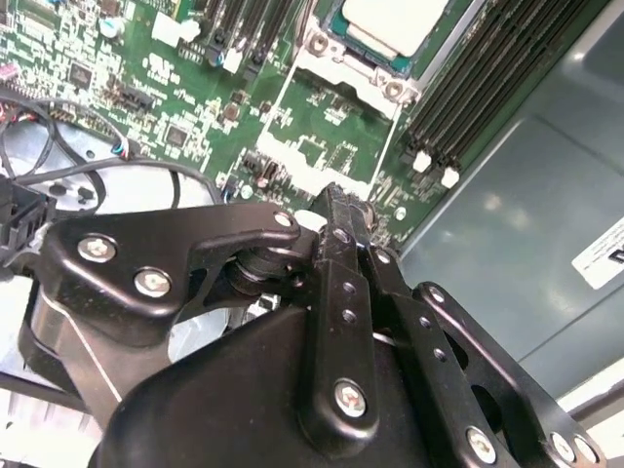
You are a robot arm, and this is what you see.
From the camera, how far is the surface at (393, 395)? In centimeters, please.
~7.6 centimeters
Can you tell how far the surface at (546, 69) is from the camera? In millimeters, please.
~203 millimeters
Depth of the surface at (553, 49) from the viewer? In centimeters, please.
~19.7 centimeters
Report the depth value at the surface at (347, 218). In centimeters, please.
~14.2 centimeters
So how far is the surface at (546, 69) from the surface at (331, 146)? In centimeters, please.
~12.1 centimeters
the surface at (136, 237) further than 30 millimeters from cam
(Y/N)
Y
